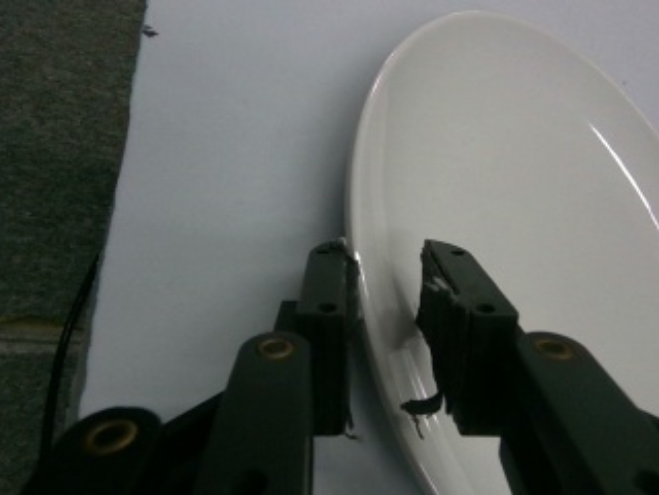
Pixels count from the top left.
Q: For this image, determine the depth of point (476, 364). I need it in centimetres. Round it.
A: 7 cm
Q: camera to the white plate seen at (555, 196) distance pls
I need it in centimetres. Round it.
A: 17 cm
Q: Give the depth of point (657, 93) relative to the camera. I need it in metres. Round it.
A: 0.27 m
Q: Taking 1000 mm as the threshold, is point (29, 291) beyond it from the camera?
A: No
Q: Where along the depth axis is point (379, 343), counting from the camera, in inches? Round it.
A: 4 in
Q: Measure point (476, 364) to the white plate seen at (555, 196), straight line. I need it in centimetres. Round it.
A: 13 cm
